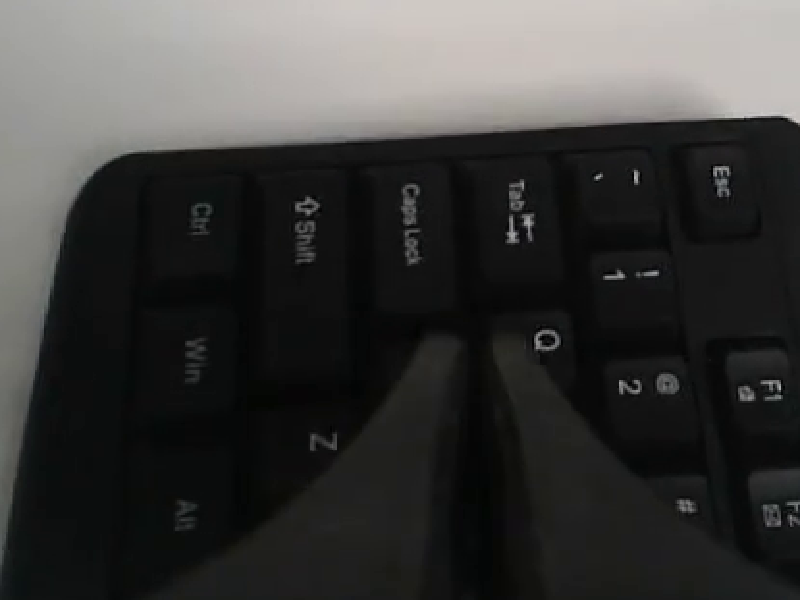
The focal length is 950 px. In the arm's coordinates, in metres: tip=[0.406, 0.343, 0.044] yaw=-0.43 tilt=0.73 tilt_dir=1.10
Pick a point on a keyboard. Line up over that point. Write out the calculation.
Keyboard: pixel (245, 294)
Where the gripper would land: (451, 485)
Error right in the picture ≈ -0.037 m
Error up in the picture ≈ 0.030 m
Picture right, in the arm's axes = (cos(yaw), sin(yaw)) = (cos(-0.43), sin(-0.43)) = (0.909, -0.417)
Picture up, in the arm's axes = (-sin(yaw), cos(yaw)) = (0.417, 0.909)
Move = error right * picture right + error up * picture up = -0.037 * (0.909, -0.417) + 0.030 * (0.417, 0.909) = (-0.021, 0.043) m
New position = tip + move = (0.406, 0.343) + (-0.021, 0.043) = (0.385, 0.386) m
Length of the move = sqrt((-0.021)^2 + 0.043^2) = 0.048 m
Lined up already (within 0.02 m)? 0.048 >= 0.02, so no
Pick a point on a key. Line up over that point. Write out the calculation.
Key: pixel (189, 211)
Where the gripper would land: (451, 485)
Error right in the picture ≈ -0.049 m
Error up in the picture ≈ 0.046 m
Picture right, in the arm's axes = (cos(yaw), sin(yaw)) = (cos(-0.43), sin(-0.43)) = (0.909, -0.417)
Picture up, in the arm's axes = (-sin(yaw), cos(yaw)) = (0.417, 0.909)
Move = error right * picture right + error up * picture up = -0.049 * (0.909, -0.417) + 0.046 * (0.417, 0.909) = (-0.025, 0.062) m
New position = tip + move = (0.406, 0.343) + (-0.025, 0.062) = (0.381, 0.405) m
Length of the move = sqrt((-0.025)^2 + 0.062^2) = 0.067 m
Lined up already (within 0.02 m)? 0.067 >= 0.02, so no
